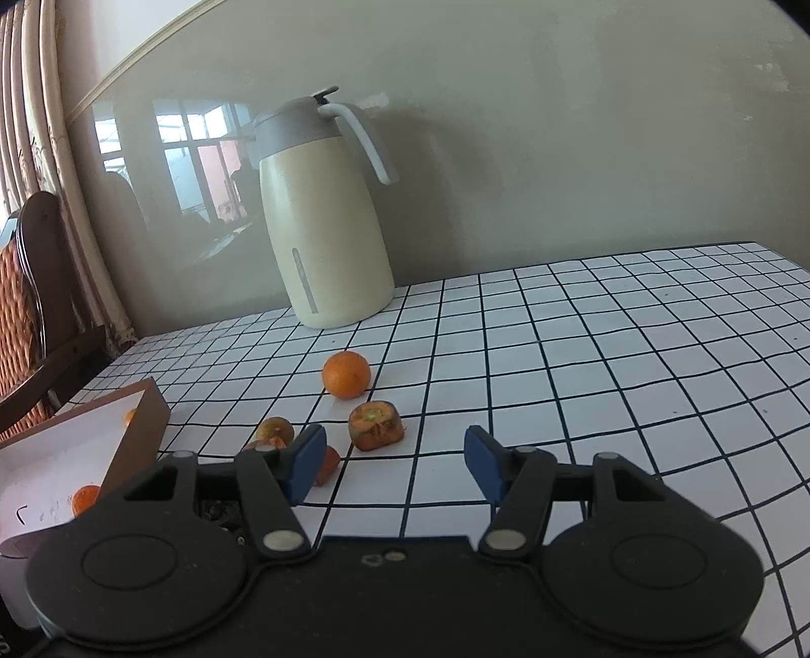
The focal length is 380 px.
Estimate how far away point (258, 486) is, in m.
0.07
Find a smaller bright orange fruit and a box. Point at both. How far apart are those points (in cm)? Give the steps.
Smaller bright orange fruit: pixel (347, 373), depth ≈ 29.0 cm
Box: pixel (82, 446), depth ≈ 31.4 cm
Difference across the image ≈ 34.3 cm
Depth difference = 31.4 - 29.0 = 2.4 cm
Total distance = √(difference across the image² + depth difference²) = √(34.3² + 2.4²) = 34.4 cm
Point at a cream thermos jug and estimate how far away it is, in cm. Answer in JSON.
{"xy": [319, 209], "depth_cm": 38.1}
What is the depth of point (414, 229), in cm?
50.6
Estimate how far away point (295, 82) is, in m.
0.43
